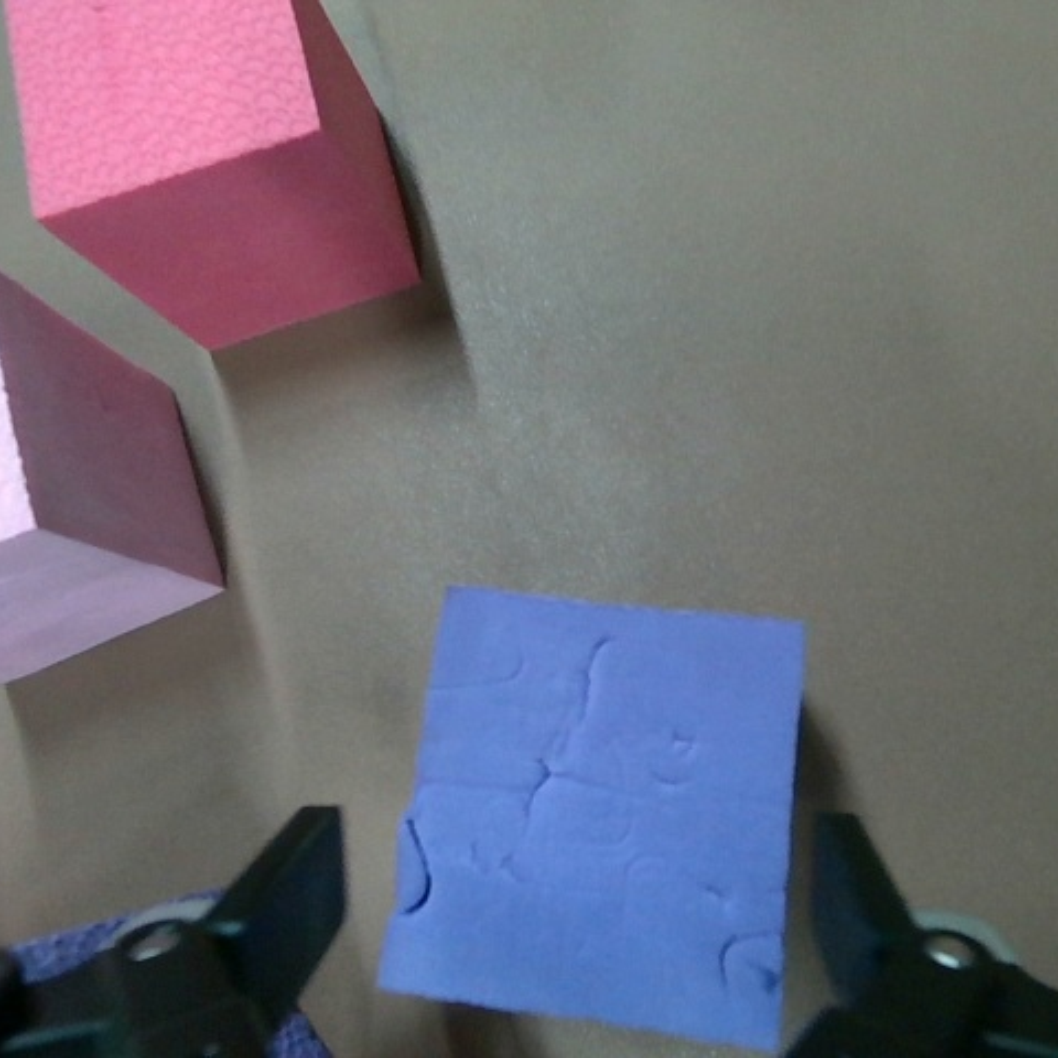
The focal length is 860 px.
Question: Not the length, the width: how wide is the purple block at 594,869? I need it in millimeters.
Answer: 57 millimeters.

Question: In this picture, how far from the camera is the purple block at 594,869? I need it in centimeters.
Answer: 12.8 centimeters.

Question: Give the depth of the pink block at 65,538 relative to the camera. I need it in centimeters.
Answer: 15.3 centimeters.

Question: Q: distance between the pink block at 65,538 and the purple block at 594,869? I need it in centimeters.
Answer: 11.1 centimeters.

